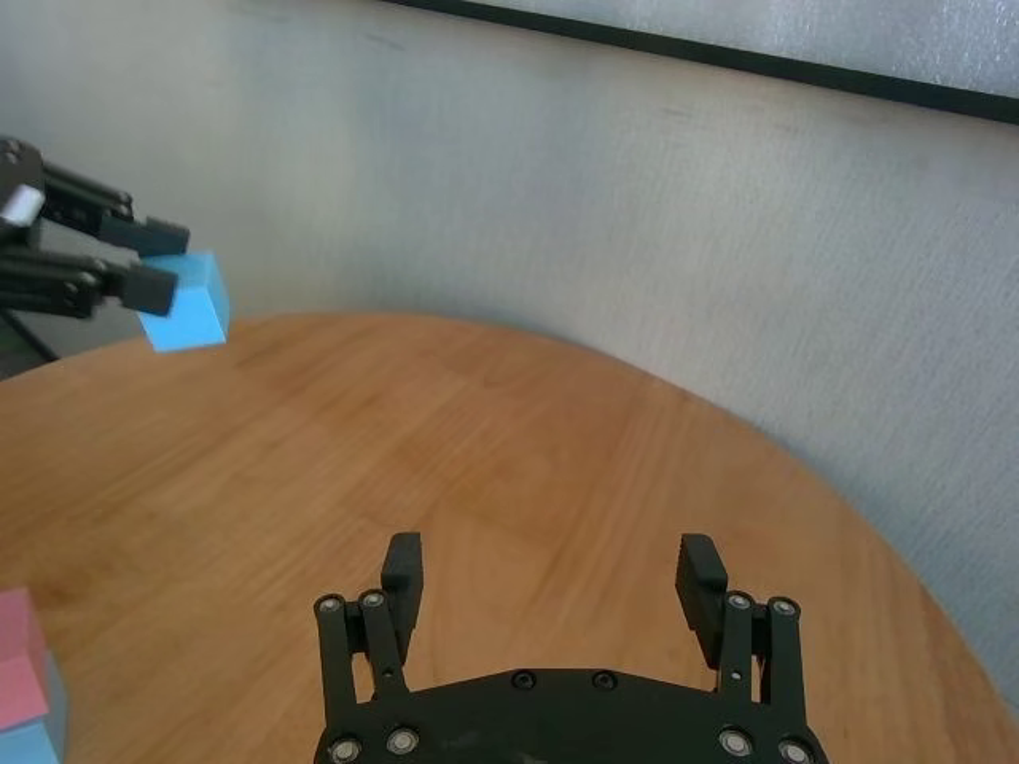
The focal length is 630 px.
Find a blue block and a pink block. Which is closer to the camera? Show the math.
Blue block: pixel (196, 322), depth ≈ 27.1 cm
Pink block: pixel (29, 699), depth ≈ 19.6 cm
Compare the depths: 19.6 < 27.1
Closer to the camera: pink block
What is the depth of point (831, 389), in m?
0.450
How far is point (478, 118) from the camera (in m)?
0.563
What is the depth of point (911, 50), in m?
0.344
